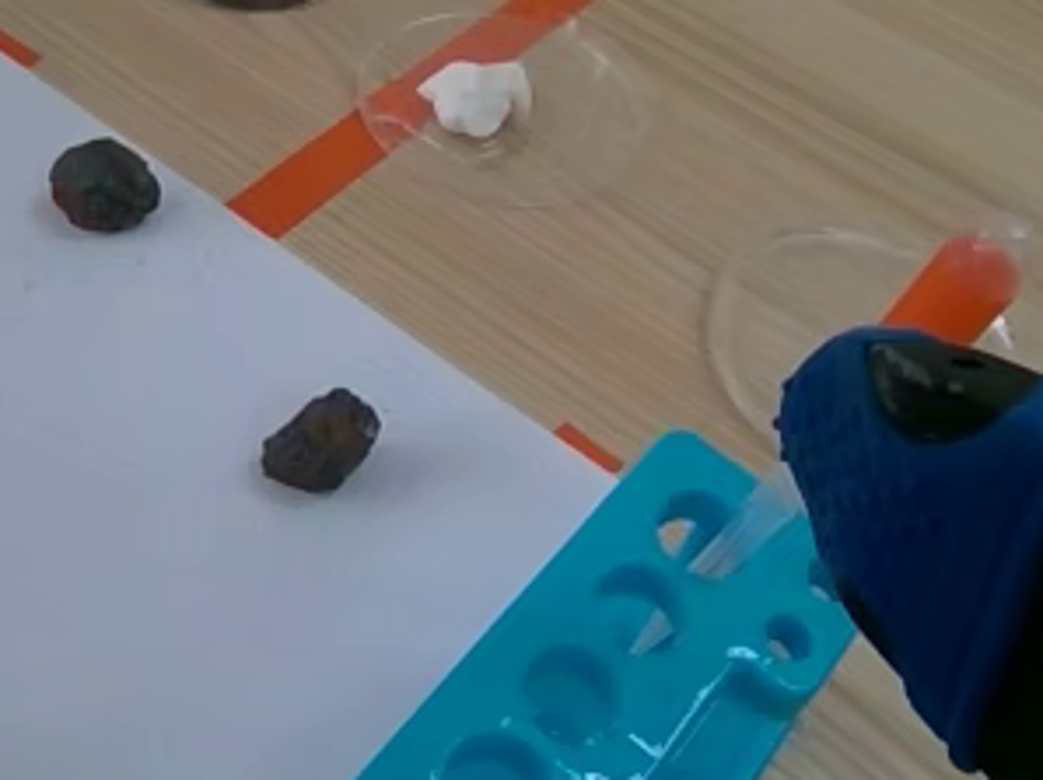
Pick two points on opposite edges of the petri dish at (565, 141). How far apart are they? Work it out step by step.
Physical size ~ 9.7 cm
Edge pixels: (358, 110), (649, 110)
Size in pixels = 649 - 358 = 291 px
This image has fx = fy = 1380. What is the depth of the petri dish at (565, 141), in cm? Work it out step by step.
Distance from the camera = focal length * physical size / size in pixels = 1380 * 9.7 / 291 = 46.0 cm
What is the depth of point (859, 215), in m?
0.43
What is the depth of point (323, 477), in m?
0.34
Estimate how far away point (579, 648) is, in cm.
24.6
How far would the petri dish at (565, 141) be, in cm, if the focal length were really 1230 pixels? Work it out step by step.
Distance from the camera = focal length * physical size / size in pixels = 1230 * 9.7 / 291 = 41.0 cm
